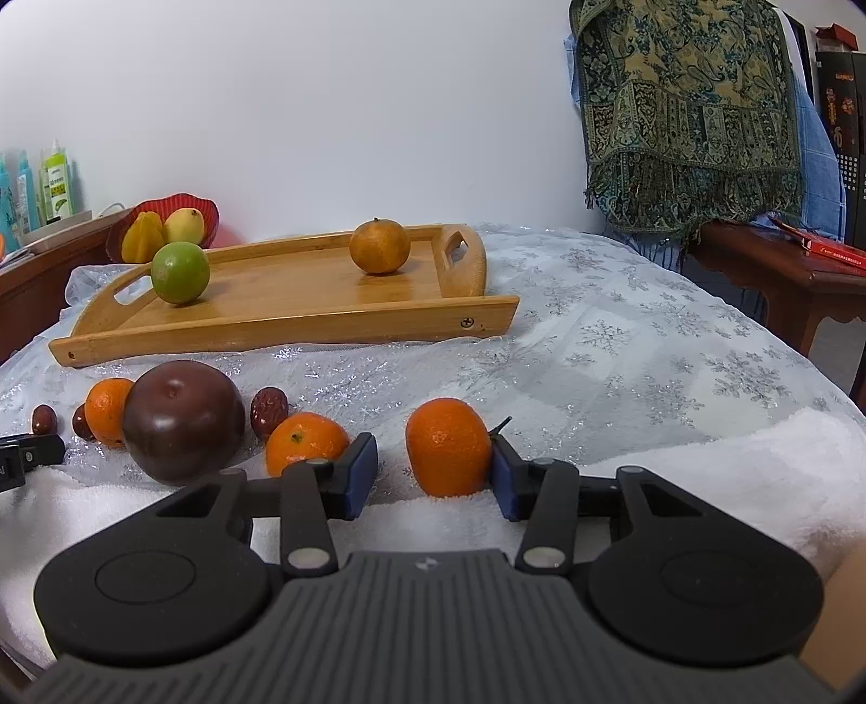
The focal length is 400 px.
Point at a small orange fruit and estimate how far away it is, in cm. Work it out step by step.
Pixel: (449, 445)
Endpoints: (445, 398), (452, 495)
Size in the image = √((452 − 445)² + (495 − 398)²) = 97 px
True size ≈ 3.2 cm
Distance = focal length × true size ÷ size in the image = 400 × 3.2 ÷ 97 = 13.2 cm
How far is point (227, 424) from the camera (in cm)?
16.2
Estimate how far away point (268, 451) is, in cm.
15.4
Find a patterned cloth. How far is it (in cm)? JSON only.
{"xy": [687, 96], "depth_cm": 55.4}
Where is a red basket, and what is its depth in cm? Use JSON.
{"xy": [172, 201], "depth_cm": 65.2}
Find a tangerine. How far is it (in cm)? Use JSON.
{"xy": [103, 406], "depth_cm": 16.4}
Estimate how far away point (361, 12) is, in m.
0.565
